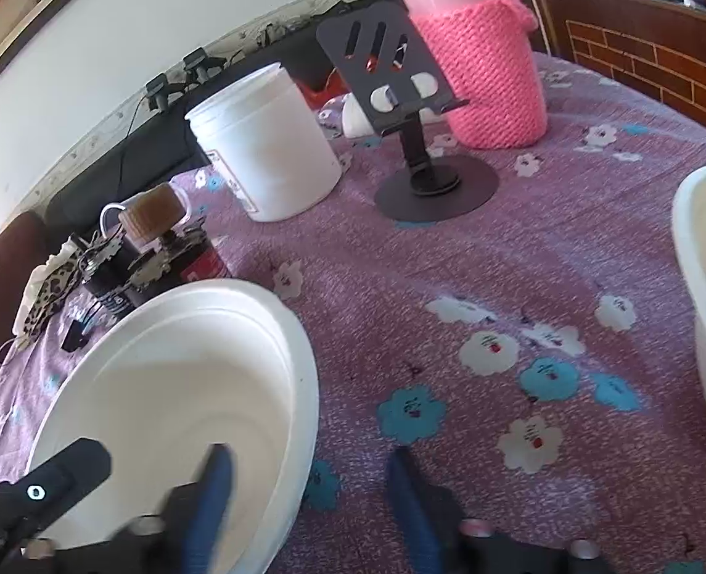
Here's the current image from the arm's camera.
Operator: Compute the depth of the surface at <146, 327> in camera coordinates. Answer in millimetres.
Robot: 160
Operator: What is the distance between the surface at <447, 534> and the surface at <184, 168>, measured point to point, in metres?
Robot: 1.409
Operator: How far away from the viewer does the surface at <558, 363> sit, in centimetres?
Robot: 11.6
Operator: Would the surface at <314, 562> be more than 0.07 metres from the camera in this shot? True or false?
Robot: true
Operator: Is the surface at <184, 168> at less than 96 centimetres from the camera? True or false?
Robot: false
